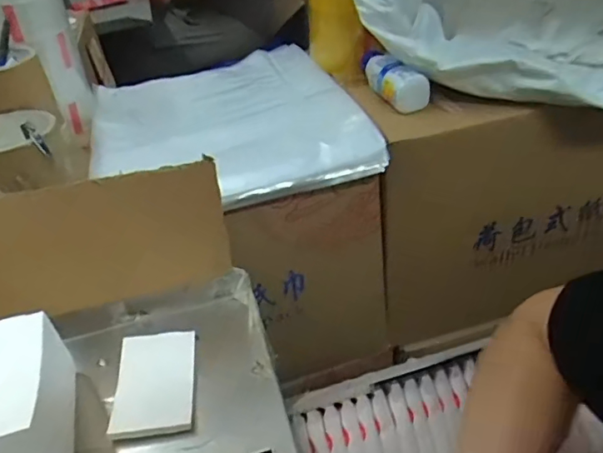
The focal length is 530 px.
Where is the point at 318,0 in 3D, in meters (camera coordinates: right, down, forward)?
(0.024, -0.320, 0.751)

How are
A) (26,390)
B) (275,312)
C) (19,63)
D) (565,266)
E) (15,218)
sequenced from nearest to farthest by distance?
(26,390) → (15,218) → (19,63) → (275,312) → (565,266)

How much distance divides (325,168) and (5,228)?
1.069 ft

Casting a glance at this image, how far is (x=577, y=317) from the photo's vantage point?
366mm

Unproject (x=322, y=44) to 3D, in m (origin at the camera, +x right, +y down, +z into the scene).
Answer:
(0.035, -0.300, 0.873)

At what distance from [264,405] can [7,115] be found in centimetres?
42.9

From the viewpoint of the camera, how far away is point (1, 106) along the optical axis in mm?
626

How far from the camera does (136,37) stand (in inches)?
64.06

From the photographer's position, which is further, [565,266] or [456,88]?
[565,266]

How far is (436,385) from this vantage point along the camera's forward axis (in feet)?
1.585

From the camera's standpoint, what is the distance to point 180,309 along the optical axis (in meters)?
0.532

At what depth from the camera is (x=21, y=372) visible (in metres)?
0.380

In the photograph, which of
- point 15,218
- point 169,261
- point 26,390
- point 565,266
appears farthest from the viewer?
point 565,266

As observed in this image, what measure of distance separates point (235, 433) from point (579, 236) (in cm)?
58.3

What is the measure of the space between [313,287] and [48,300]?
1.181ft

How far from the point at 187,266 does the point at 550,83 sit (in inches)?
17.47

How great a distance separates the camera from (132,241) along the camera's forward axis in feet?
1.560

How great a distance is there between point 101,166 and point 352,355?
47.1 cm

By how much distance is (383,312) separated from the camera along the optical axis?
812 mm

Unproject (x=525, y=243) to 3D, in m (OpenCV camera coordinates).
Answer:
(0.322, 0.025, 0.761)

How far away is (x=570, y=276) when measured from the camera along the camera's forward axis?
809 mm

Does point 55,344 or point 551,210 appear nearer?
point 55,344
